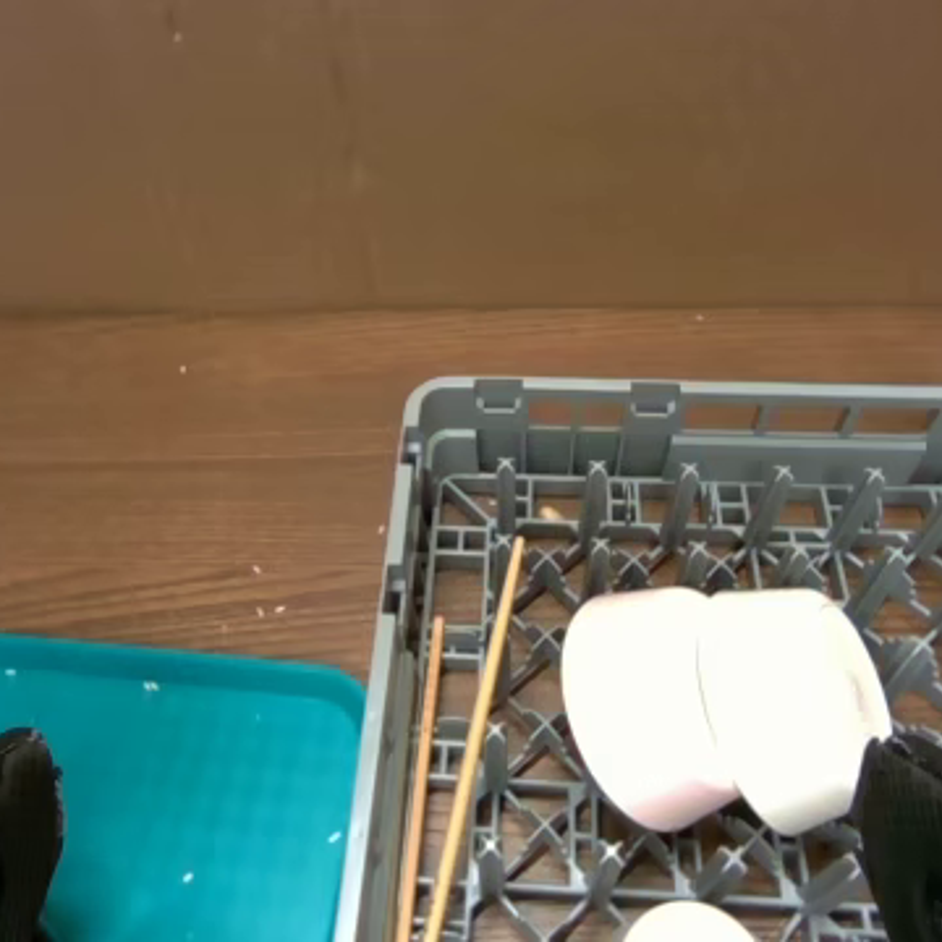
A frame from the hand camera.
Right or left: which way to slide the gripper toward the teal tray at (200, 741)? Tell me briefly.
Left, that's it.
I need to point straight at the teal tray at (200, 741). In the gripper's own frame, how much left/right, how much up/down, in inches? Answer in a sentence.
You'd move 6.0 inches left and 11.0 inches down.
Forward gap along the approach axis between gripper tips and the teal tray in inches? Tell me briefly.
The teal tray: 12.2 inches.
